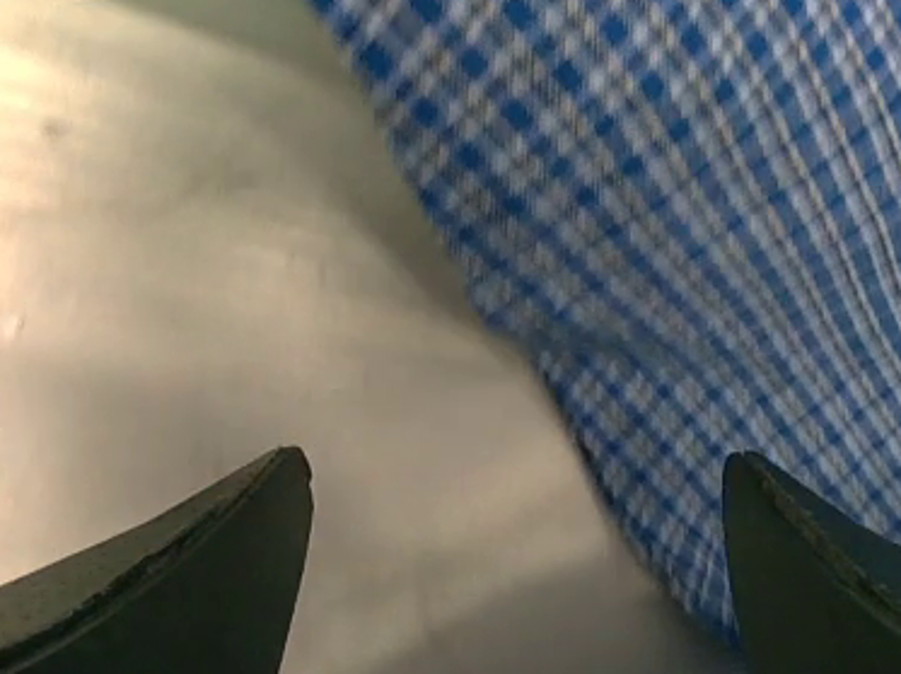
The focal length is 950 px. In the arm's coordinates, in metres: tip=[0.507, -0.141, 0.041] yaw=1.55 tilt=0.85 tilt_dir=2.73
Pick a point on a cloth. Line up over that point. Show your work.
Cloth: pixel (713, 252)
Spot straight below the gripper: (472, 442)
Error right in the image ≈ 0.032 m
Error up in the image ≈ 0.034 m
Image right, in the arm's axes = (cos(yaw), sin(yaw)) = (cos(1.55), sin(1.55)) = (0.021, 1.000)
Image up, in the arm's axes = (-sin(yaw), cos(yaw)) = (-1.000, 0.021)
Move = error right * image right + error up * image up = 0.032 * (0.021, 1.000) + 0.034 * (-1.000, 0.021) = (-0.033, 0.033) m
Goal = tip + move = (0.507, -0.141) + (-0.033, 0.033) = (0.474, -0.108) m
Length of the move = sqrt((-0.033)^2 + 0.033^2) = 0.047 m
Lined up already (within 0.02 m)? 0.047 >= 0.02, so no
